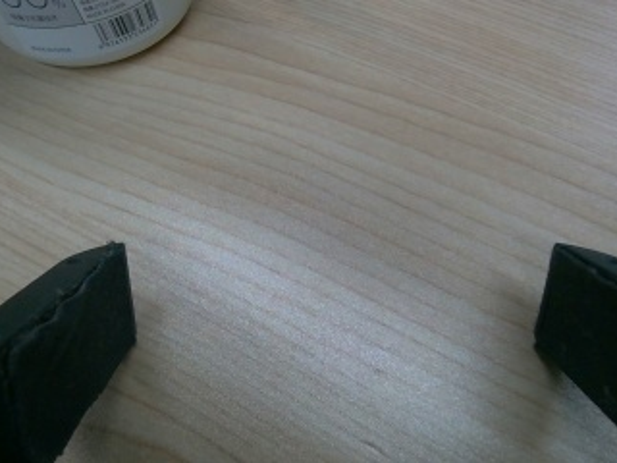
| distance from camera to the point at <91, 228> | 10.4 cm |
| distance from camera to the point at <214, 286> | 9.8 cm |
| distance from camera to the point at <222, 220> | 10.6 cm |
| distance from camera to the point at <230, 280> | 9.9 cm |
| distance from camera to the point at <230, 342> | 9.2 cm |
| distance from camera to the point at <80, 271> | 7.0 cm |
